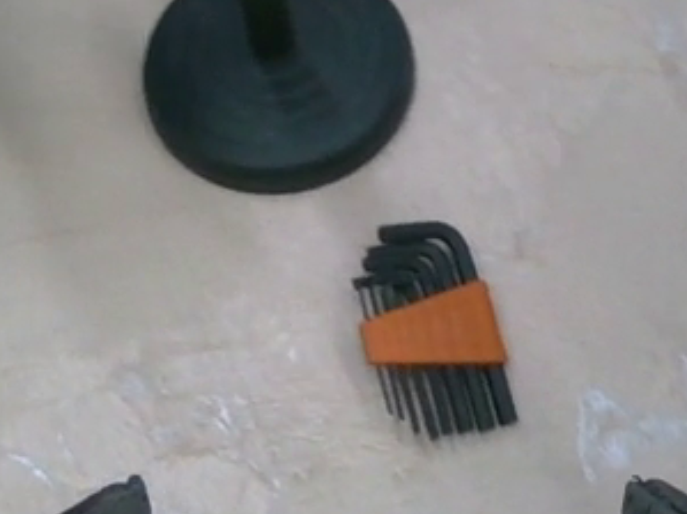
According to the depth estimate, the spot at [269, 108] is 0.39 m from the camera.
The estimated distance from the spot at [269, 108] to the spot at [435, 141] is 0.07 m.
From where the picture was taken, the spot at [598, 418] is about 0.34 m away.
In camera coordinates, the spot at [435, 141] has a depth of 0.40 m.
